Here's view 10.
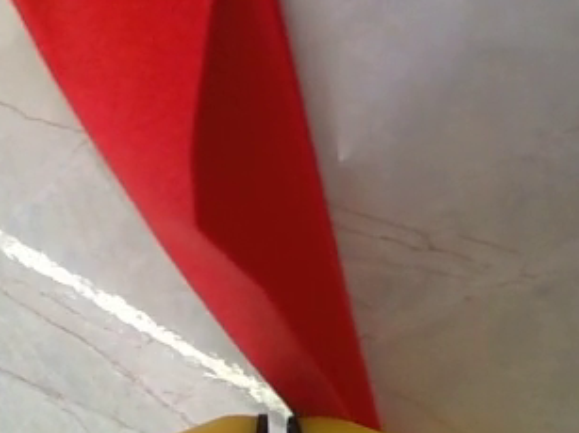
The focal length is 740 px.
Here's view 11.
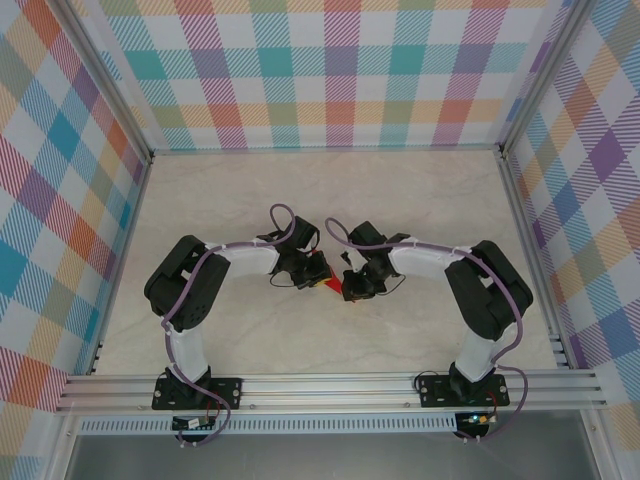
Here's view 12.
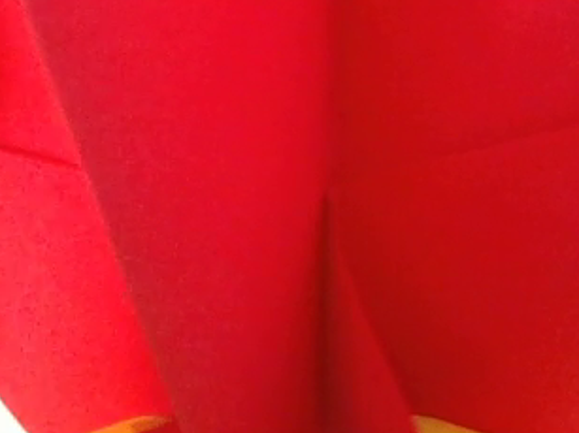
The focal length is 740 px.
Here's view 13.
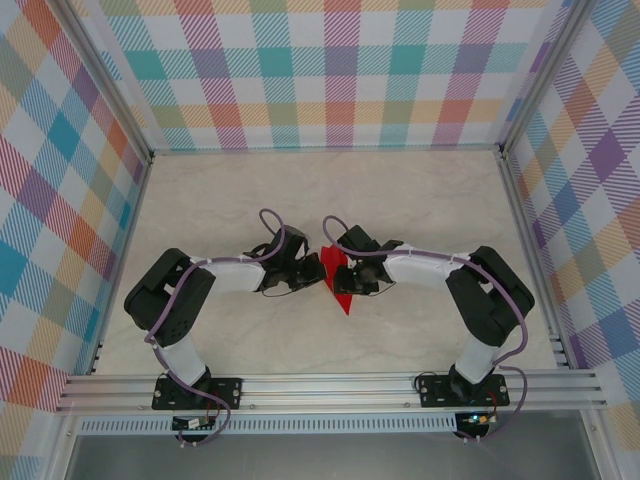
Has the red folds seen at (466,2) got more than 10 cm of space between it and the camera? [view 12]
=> no
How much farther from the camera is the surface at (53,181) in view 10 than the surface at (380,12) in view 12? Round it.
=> 2 cm
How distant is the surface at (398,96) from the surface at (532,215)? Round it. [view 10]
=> roughly 2 cm
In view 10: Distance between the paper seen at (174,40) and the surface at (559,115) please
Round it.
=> roughly 4 cm
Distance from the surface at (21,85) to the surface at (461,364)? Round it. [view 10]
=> roughly 7 cm
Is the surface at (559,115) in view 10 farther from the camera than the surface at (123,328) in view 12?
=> no
